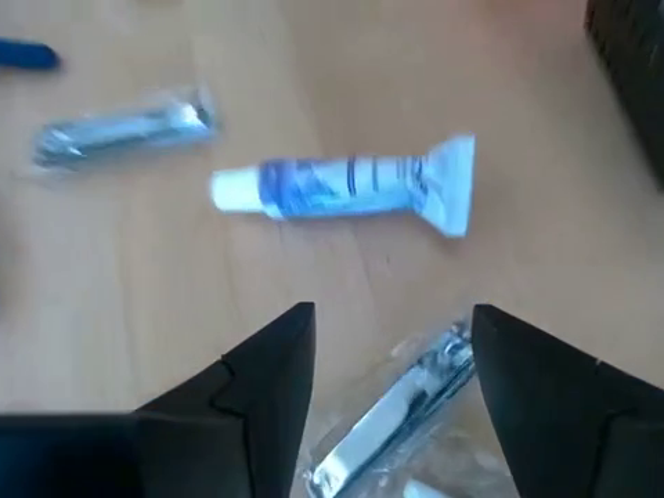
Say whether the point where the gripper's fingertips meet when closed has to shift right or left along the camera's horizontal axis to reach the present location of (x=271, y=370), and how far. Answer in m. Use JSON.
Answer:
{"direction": "left", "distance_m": 0.026}

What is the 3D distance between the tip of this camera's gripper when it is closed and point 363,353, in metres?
0.055

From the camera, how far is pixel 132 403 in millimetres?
167

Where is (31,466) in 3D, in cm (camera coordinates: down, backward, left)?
(1.7, -3.5, 2.3)

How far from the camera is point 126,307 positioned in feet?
0.592

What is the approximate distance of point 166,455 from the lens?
3.9cm

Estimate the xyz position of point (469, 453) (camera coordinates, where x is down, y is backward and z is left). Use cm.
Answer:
(6.7, -14.4, -4.5)

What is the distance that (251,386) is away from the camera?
0.066 meters

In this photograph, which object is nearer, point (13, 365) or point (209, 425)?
point (209, 425)

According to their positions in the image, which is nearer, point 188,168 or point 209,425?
point 209,425

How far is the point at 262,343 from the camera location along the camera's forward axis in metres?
0.081

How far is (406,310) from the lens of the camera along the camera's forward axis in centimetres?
16.3

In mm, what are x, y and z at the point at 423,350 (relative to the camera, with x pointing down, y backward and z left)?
(36, -157, -33)

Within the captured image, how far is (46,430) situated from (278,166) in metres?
0.138

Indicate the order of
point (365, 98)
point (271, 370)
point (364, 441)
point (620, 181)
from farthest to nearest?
point (365, 98) > point (620, 181) > point (364, 441) > point (271, 370)

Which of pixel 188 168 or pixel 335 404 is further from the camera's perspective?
pixel 188 168

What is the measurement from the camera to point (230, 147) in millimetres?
199

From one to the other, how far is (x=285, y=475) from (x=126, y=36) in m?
0.233

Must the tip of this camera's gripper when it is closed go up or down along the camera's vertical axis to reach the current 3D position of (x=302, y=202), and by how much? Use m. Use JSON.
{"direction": "up", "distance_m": 0.035}

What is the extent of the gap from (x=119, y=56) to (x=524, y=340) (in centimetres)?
23.4

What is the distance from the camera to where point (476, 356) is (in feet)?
0.336

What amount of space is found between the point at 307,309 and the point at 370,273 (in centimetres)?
7.2

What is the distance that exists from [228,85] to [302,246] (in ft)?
0.297

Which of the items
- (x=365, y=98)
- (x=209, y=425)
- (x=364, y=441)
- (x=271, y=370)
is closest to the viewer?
(x=209, y=425)

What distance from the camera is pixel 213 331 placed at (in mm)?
172

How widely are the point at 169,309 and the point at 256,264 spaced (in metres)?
0.038

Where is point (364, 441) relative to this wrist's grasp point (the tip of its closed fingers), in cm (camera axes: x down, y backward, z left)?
(4.3, -3.4, 0.6)
